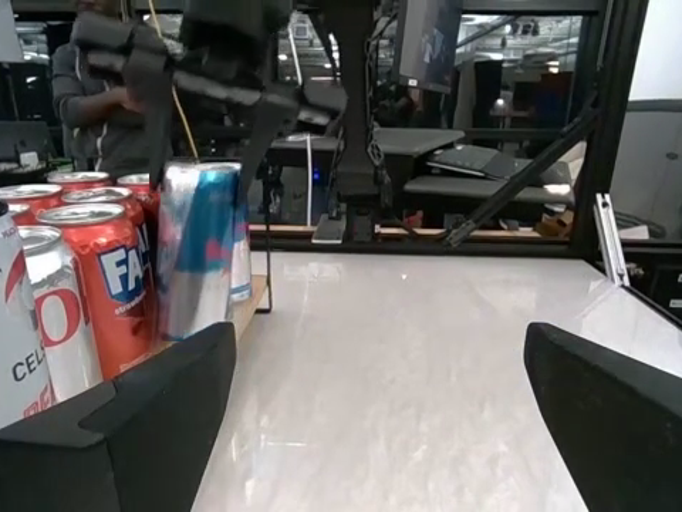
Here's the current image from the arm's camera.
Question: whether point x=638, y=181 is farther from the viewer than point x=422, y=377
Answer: yep

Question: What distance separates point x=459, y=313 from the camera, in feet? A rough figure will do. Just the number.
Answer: 2

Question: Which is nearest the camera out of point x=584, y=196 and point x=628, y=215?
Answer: point x=584, y=196

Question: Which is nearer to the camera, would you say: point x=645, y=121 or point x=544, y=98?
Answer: point x=645, y=121

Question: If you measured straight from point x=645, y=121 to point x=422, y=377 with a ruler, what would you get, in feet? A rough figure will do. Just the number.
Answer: 4

